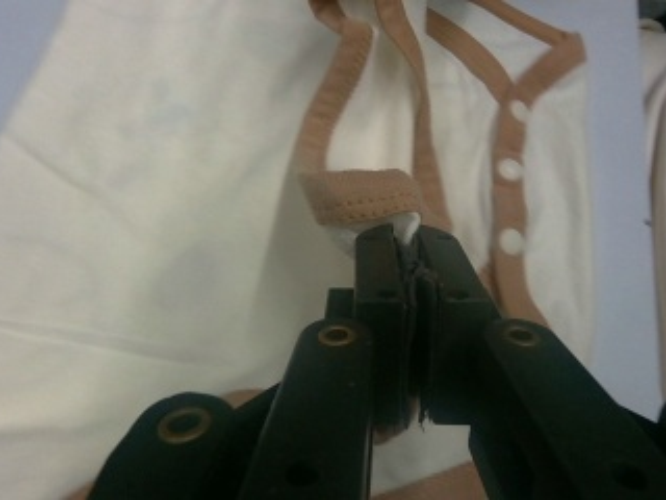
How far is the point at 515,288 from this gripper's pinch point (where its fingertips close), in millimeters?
53

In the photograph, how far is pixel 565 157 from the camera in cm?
16.4

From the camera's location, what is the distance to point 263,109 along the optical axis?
7.16 inches

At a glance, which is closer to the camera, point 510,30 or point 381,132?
point 381,132

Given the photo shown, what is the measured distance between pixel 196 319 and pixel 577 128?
157 mm

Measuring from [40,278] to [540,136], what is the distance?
187 millimetres

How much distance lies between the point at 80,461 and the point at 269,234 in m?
0.09

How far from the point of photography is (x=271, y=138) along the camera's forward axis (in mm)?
176

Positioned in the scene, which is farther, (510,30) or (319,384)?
(510,30)

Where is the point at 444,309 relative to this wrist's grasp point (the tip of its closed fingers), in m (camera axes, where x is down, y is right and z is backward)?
(0.003, 0.003, 0.034)

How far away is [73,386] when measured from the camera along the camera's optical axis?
14.5 cm

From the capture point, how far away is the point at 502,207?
6.06 inches

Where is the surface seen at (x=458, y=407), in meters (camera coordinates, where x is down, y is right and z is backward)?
(0.029, 0.023, -0.081)

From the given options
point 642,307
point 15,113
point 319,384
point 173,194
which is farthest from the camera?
point 15,113

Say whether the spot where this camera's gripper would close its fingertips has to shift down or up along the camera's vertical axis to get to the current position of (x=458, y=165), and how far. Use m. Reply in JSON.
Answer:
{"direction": "up", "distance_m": 0.039}

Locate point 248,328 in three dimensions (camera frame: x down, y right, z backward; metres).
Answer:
(0.025, -0.027, -0.148)

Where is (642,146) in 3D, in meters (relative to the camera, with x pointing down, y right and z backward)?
(-0.040, 0.119, -0.166)

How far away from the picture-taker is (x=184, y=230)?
6.43 inches

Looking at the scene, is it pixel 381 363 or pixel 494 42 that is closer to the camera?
pixel 381 363

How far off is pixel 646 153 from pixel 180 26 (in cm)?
20.0

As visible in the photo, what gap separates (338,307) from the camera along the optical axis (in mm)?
92

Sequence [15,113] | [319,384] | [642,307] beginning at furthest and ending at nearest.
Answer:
[15,113], [642,307], [319,384]

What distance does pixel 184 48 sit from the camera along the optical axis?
0.20 m

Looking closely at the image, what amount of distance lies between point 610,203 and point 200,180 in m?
0.15

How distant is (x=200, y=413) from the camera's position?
0.205 ft

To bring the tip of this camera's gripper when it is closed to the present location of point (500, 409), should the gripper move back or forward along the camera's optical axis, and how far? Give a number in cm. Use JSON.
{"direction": "back", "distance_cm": 4.7}

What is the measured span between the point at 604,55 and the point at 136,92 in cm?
19.6
